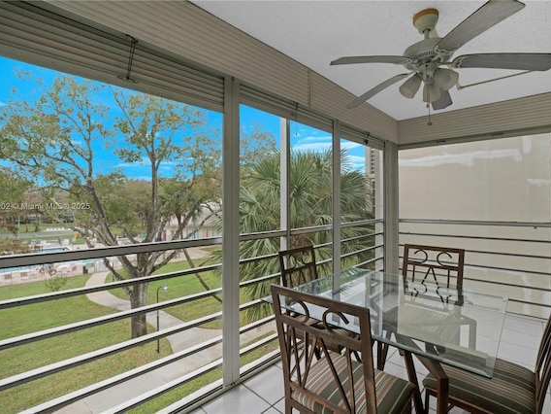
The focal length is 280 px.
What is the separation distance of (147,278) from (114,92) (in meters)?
1.10

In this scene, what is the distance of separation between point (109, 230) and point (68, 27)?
1.01m

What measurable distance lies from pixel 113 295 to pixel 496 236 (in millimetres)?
4106

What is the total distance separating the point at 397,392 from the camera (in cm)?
129

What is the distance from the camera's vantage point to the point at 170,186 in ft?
6.12

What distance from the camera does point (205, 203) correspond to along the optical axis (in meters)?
2.03

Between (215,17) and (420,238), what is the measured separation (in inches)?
146

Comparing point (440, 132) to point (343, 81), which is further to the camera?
point (440, 132)

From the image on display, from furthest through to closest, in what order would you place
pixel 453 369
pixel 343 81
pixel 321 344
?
pixel 343 81 > pixel 453 369 > pixel 321 344

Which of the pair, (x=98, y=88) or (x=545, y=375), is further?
(x=98, y=88)

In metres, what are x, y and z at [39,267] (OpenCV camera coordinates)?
(-1.13, 0.29, 1.35)

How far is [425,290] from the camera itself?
214 cm

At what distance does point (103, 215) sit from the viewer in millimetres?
1550

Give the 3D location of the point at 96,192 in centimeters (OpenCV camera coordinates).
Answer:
(-96, -8, 152)

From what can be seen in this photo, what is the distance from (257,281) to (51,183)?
1.58 metres

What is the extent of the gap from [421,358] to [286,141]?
1.93 meters

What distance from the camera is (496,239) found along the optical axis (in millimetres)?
3458

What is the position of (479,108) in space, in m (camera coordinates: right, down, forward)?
(2.45, -1.18, 3.35)

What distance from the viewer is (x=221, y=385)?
6.48 feet

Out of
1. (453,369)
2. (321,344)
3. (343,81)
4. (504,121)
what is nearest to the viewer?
(321,344)

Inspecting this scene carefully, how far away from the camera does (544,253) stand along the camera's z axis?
317 cm

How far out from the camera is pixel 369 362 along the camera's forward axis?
105cm

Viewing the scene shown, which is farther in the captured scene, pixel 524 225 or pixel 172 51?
pixel 524 225
